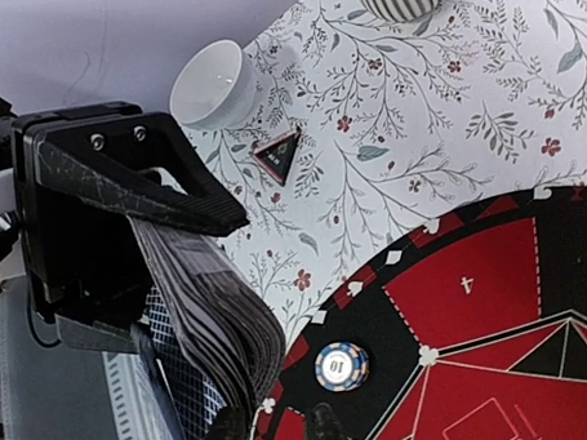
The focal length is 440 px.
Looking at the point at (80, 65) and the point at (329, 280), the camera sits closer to the point at (329, 280).
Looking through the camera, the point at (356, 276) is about 37.5 centimetres away.
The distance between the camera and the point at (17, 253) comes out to 17.3 centimetres.
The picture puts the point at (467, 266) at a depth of 32.3 centimetres.
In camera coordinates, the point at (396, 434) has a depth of 30.7 centimetres.
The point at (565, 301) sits 27.2 centimetres from the camera.
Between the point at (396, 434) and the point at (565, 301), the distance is 16.0 centimetres.
